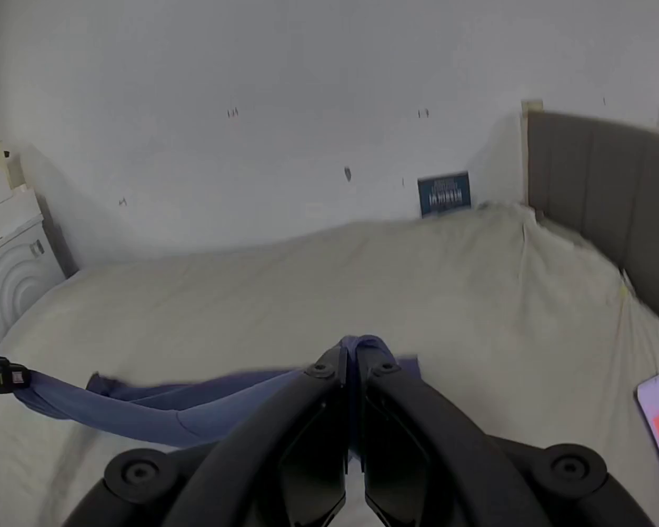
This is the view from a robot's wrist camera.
Prompt: depth of the point at [598, 67]
Response: Approximately 59.8cm.

Prompt: Tell me how far into the scene the point at [280, 340] sits, measured from the camera.
Response: Approximately 56.3cm.

Prompt: How far is the point at [408, 302] from me, looking through this camera?
Response: Approximately 56.8cm.

Prompt: Which is nearer in depth, the point at [485, 427] or the point at [603, 103]?
Response: The point at [485, 427].

